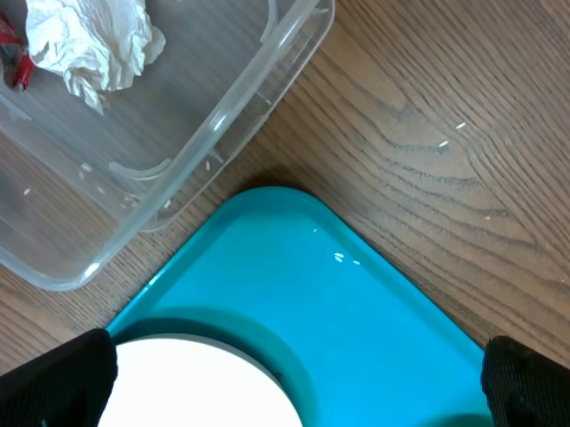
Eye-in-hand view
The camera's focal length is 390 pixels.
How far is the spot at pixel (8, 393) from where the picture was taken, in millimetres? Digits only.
64
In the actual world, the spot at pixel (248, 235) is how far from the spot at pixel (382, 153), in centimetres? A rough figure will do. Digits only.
10
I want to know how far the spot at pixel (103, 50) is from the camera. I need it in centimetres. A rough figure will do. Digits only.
20
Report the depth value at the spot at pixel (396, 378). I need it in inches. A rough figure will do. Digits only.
11
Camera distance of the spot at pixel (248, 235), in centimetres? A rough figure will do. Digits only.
26
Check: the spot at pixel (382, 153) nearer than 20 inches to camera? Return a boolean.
true
